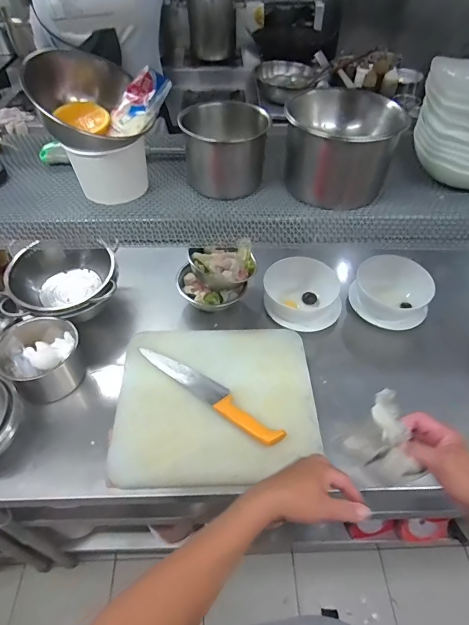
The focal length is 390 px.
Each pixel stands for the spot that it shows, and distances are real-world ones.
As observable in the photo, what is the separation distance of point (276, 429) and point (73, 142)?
1.849 feet

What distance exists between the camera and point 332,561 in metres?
1.356

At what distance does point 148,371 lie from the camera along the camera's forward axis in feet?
2.708

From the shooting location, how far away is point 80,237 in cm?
52.0

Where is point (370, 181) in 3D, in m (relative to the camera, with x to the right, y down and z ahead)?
(0.180, -0.173, 0.515)

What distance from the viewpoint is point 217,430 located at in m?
0.739

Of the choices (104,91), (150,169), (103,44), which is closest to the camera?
(104,91)

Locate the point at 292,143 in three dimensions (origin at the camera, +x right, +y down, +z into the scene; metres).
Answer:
(0.076, -0.224, 0.517)

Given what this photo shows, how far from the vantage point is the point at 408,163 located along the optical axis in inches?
23.44

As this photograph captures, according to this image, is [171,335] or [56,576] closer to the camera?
[171,335]

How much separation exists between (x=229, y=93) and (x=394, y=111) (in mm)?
1797

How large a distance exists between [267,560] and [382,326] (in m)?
0.910

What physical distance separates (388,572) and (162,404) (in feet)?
3.708

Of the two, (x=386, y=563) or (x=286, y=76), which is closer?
(x=386, y=563)

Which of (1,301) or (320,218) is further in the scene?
(1,301)

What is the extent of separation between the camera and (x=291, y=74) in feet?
6.222

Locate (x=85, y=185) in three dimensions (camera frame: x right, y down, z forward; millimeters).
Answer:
(-206, -175, 539)

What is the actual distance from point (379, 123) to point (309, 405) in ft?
1.677

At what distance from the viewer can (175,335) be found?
0.907 metres

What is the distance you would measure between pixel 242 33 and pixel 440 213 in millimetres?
2159

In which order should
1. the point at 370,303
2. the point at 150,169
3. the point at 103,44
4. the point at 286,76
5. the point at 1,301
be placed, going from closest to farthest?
1. the point at 150,169
2. the point at 1,301
3. the point at 370,303
4. the point at 103,44
5. the point at 286,76

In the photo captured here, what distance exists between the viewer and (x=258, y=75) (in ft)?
6.133

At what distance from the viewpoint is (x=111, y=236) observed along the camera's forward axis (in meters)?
0.520
